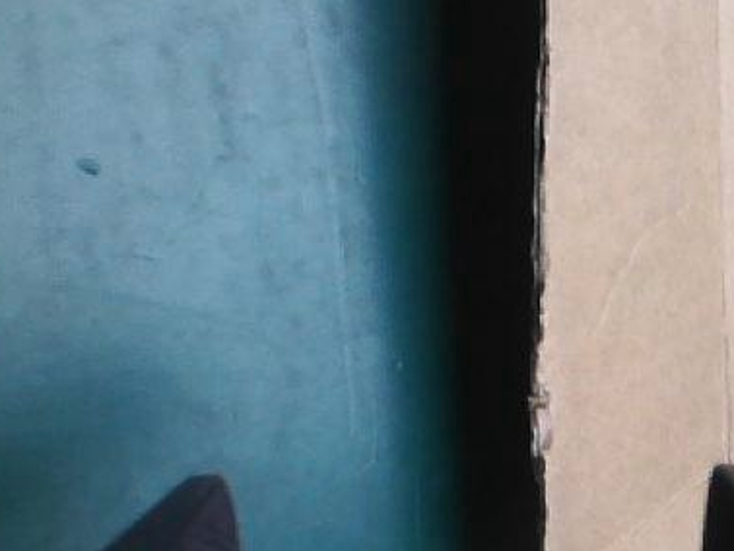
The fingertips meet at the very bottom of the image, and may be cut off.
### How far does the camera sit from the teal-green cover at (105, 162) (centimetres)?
The teal-green cover at (105, 162) appears at a camera distance of 15.7cm.

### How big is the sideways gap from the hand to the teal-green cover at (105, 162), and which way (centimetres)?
The lateral offset of the teal-green cover at (105, 162) from the gripper fingertips is 5.9cm to the left.

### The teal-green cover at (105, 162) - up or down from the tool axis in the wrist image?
Judging by the wrist camera, the tool tip reaches alignment with the teal-green cover at (105, 162) by moving up.

